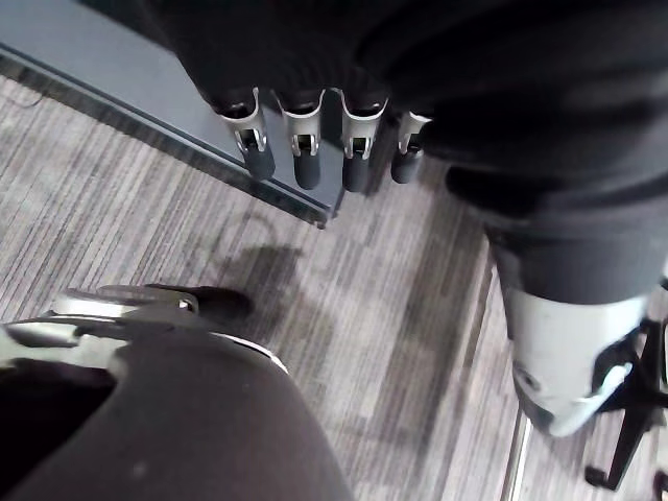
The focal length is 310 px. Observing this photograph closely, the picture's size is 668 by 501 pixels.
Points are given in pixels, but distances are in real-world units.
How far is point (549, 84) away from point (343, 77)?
0.147ft

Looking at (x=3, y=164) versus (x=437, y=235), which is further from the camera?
(x=437, y=235)

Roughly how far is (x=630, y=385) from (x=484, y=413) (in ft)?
1.376

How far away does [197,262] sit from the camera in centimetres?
56.2

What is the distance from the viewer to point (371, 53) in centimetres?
6.3

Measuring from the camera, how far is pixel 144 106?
418 millimetres

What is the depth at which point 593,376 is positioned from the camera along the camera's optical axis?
97mm

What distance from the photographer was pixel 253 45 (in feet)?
0.228

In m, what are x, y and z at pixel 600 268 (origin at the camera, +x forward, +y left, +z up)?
(0.072, -0.058, -0.002)

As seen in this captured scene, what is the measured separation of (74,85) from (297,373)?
0.547 m

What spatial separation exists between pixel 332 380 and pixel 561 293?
2.000ft

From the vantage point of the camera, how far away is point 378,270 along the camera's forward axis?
692mm

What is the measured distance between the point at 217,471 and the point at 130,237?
0.547 meters

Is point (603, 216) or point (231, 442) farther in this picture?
point (231, 442)

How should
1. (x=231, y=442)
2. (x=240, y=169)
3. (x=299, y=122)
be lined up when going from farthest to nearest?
(x=240, y=169) > (x=299, y=122) > (x=231, y=442)

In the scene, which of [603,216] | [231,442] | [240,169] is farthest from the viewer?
[240,169]

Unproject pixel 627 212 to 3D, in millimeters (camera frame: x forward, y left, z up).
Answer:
(61, -54, 9)

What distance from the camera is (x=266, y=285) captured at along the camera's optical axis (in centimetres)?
60.3

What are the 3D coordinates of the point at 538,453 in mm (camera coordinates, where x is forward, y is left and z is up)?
(829, -505, -502)

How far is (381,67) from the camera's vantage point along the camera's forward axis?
0.209 ft

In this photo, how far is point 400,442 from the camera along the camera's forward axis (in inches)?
26.95

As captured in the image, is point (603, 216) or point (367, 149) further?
point (367, 149)

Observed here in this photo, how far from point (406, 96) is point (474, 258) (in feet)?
2.579
